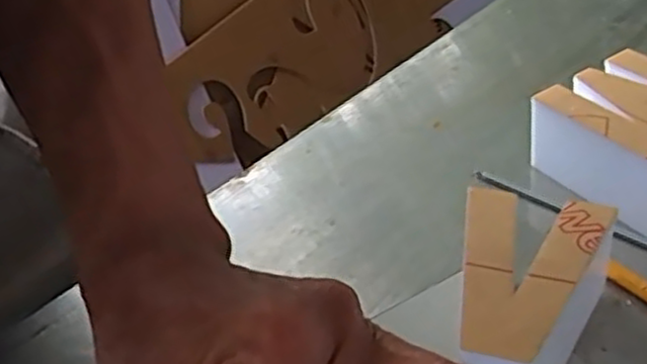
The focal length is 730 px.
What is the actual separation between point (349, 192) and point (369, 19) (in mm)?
1037

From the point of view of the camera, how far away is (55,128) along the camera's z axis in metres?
0.30

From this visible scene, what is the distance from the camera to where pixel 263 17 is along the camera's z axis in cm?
122.7

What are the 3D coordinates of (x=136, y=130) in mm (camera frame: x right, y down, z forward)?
(-69, -20, 293)

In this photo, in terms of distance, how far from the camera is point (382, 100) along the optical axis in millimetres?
437

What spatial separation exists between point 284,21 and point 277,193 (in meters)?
0.91

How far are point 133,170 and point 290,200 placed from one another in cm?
11.1

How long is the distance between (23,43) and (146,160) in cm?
7.0

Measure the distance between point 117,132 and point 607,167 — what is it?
20.4 cm

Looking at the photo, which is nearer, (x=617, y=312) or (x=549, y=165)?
(x=617, y=312)

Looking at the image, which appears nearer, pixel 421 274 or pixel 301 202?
pixel 421 274

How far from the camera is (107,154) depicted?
285 mm

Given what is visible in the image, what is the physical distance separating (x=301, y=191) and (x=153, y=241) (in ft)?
0.41

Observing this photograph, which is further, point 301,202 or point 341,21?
point 341,21

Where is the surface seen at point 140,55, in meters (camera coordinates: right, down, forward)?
(-0.071, -0.050, 0.307)

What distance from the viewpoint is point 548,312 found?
233 millimetres

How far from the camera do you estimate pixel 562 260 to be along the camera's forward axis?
25.0 cm

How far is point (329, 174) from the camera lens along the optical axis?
398 mm

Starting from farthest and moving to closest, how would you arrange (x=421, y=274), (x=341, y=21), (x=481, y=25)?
(x=341, y=21), (x=481, y=25), (x=421, y=274)

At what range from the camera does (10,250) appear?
0.45 metres

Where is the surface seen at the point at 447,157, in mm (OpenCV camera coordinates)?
(67, -13, 387)

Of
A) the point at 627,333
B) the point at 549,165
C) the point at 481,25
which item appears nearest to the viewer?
the point at 627,333

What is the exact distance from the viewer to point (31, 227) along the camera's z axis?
1.481 ft
